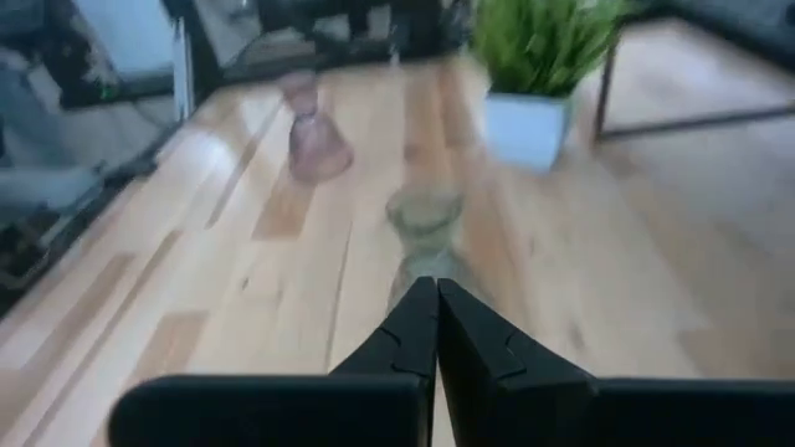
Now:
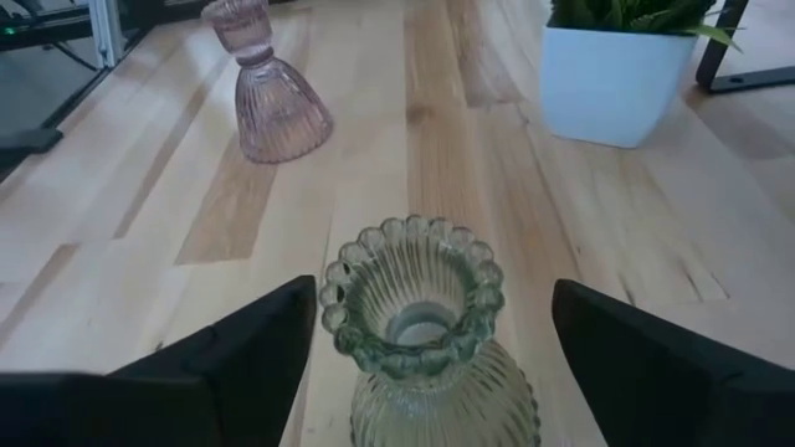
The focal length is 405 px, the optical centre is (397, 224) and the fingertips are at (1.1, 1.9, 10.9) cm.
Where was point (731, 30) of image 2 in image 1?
[604, 96]
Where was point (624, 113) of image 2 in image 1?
[537, 147]
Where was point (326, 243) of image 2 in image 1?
[349, 231]
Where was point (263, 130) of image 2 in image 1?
[307, 160]
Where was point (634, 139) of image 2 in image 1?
[546, 166]
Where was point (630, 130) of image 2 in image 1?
[542, 160]
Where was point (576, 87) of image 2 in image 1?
[508, 131]
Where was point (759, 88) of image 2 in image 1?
[627, 134]
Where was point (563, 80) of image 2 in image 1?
[500, 126]
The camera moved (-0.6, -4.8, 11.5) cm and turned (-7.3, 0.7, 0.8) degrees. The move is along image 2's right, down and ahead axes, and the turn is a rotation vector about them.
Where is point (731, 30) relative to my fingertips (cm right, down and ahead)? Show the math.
In image 1: (604, 96)
Lens distortion: small
With the camera's turn undone = (604, 96) rotated by (7.3, -0.7, -0.8) degrees = (606, 35)
Shift in x = 606 − 731 = -125 px
Pixels from centre = 606 − 397 = 209 px
Depth = (focal length × move right − pixels from centre × move ahead) / shift = (405 × (-0.6) − 209 × 11.5) / (-125) = (-243 − 2403.5) / (-125) = -2646.5 / (-125) = 21.2 cm
Right of the camera ≈ 17.7 cm
Down from the camera ≈ -10.2 cm
From the fingertips = (right, down, depth) − fingertips = (17.7, -10.2, 21.2) − (1.1, 1.9, 10.9) = (16.6, -12.1, 10.3) cm
Between the fingers? no
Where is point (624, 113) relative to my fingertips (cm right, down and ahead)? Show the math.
In image 1: (537, 147)
Lens distortion: small
With the camera's turn undone = (537, 147) rotated by (7.3, -0.7, -0.8) degrees = (535, 90)
Shift in x = 535 − 624 = -89 px
Pixels from centre = 535 − 397 = 138 px
Depth = (focal length × move right − pixels from centre × move ahead) / shift = (405 × (-0.6) − 138 × 11.5) / (-89) = (-243 − 1587) / (-89) = -1830 / (-89) = 20.6 cm
Right of the camera = (x − centre x) × depth / focal length = (624 − 397) × 20.6 / 405 = 11.5 cm
Down from the camera = (y − centre y) × depth / focal length = (113 − 224) × 20.6 / 405 = -5.6 cm
From the fingertips = (right, down, depth) − fingertips = (11.5, -5.6, 20.6) − (1.1, 1.9, 10.9) = (10.4, -7.5, 9.7) cm
Between the fingers? no
